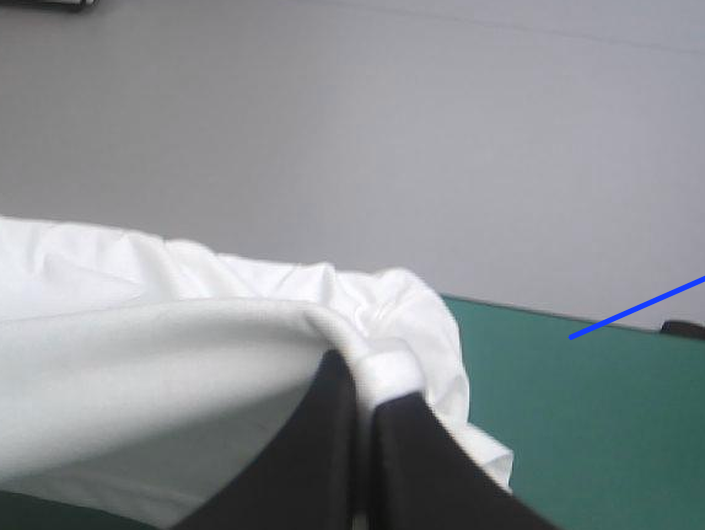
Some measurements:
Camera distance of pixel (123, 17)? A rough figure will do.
about 197 centimetres

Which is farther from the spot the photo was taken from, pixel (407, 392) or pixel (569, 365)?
pixel (569, 365)

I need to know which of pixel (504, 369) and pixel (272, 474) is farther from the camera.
pixel (504, 369)

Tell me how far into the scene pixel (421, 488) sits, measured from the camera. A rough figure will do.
about 7 centimetres

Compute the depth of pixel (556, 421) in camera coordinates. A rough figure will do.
about 45 centimetres

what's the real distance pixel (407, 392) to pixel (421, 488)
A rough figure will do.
about 3 centimetres

